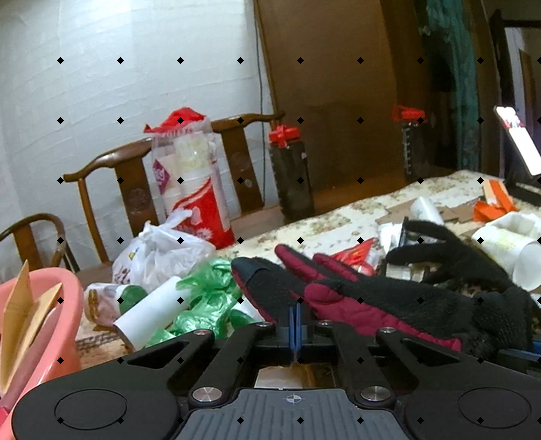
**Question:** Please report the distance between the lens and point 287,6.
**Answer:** 1056 millimetres.

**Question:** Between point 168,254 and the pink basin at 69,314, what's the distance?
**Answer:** 215 millimetres.

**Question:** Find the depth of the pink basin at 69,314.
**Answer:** 175 millimetres.

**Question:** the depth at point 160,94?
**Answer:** 1191 millimetres.

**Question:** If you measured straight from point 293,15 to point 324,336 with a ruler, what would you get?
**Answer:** 1353 millimetres.

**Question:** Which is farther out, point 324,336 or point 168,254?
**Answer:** Point 168,254.

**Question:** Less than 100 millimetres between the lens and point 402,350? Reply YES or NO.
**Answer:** YES.

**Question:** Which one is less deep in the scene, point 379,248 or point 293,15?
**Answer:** Point 379,248.

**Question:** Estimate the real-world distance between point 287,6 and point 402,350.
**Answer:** 1423 millimetres.

